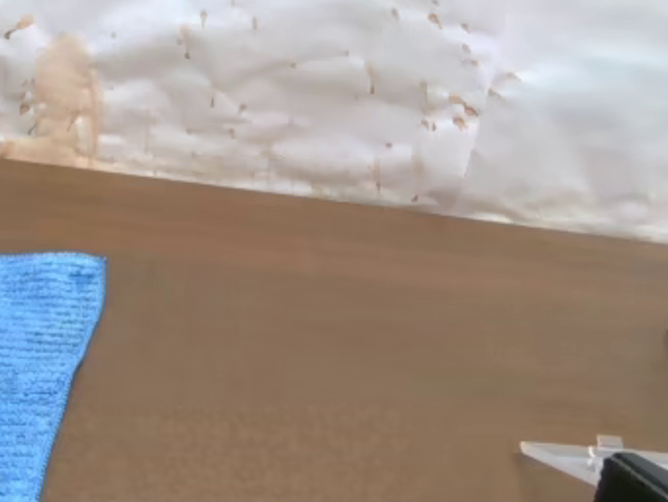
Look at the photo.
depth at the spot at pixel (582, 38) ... 62 centimetres
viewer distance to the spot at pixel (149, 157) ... 60 centimetres
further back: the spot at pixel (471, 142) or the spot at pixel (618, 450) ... the spot at pixel (471, 142)
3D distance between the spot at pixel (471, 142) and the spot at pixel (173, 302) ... 36 centimetres
